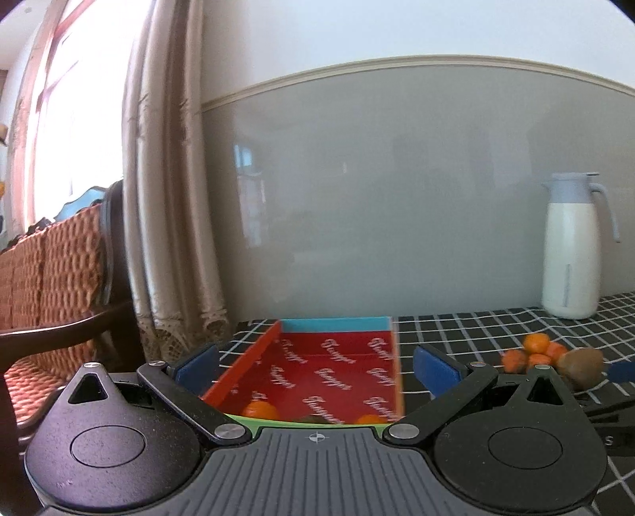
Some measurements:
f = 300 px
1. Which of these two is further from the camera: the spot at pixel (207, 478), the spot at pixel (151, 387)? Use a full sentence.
Of the spot at pixel (207, 478) and the spot at pixel (151, 387), the one farther from the camera is the spot at pixel (151, 387).
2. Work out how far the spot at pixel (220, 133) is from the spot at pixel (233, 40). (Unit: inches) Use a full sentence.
A straight line from the spot at pixel (220, 133) to the spot at pixel (233, 40) would be 11.3 inches long.
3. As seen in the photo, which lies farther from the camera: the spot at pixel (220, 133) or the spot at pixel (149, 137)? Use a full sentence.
Of the spot at pixel (220, 133) and the spot at pixel (149, 137), the one farther from the camera is the spot at pixel (220, 133).
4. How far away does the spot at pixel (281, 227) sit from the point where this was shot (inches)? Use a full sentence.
Measured from the camera, the spot at pixel (281, 227) is 24.1 inches away.
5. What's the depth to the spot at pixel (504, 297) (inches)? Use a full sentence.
The distance between the lens and the spot at pixel (504, 297) is 20.1 inches.
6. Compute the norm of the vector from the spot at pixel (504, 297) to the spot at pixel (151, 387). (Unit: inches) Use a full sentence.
The estimated distance from the spot at pixel (151, 387) to the spot at pixel (504, 297) is 23.9 inches.
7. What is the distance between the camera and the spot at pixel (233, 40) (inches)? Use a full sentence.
The estimated depth of the spot at pixel (233, 40) from the camera is 22.6 inches.
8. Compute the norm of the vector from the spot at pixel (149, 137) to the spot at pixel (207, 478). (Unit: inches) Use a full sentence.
The vector from the spot at pixel (149, 137) to the spot at pixel (207, 478) has a length of 25.5 inches.
